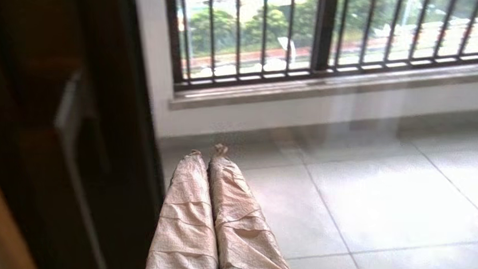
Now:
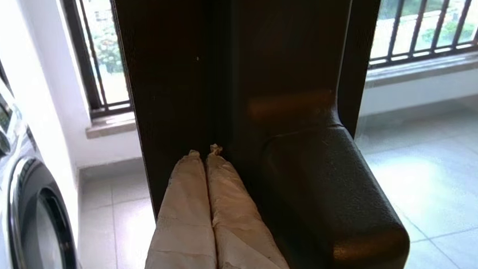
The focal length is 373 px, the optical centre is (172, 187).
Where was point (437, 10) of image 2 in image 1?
out of view
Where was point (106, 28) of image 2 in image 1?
[200, 1]
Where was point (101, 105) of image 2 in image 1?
[183, 77]
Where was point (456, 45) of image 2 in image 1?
out of view
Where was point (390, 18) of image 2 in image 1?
out of view
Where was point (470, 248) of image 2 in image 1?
out of view
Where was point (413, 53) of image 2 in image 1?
out of view
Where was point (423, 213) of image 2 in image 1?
out of view
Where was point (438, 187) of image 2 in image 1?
out of view
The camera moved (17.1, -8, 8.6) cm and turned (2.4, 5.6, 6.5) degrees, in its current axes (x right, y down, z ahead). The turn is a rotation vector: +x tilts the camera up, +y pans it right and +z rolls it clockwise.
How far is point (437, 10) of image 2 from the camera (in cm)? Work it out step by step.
Same point in image 1: out of view, so can't triangulate
Depth by eye ≈ 192.1 cm
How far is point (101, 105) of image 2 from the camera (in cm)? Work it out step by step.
Same point in image 1: (183, 77)
Lens distortion: small
With the camera's turn undone = (183, 77) rotated by (-2.4, -5.6, -6.5) degrees = (135, 95)
Parallax in x = 135 - 101 = 34 px
Pixels from centre = 135 - 172 = -37 px
Depth = (focal length · move right - pixels from centre · move ahead) / parallax = (373 · 17.1 - (-37) · 8.6) / 34 = (6378.3 - (-318.2)) / 34 = 6696.5 / 34 = 197.0 cm
